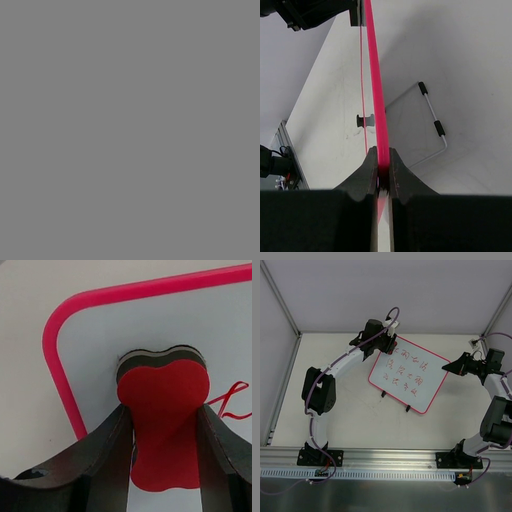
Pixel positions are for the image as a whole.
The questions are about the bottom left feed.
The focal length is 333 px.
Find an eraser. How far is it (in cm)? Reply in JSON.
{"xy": [158, 386], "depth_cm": 13.9}
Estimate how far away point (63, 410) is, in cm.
31.7
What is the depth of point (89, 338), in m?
0.145
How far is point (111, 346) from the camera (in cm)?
14.8
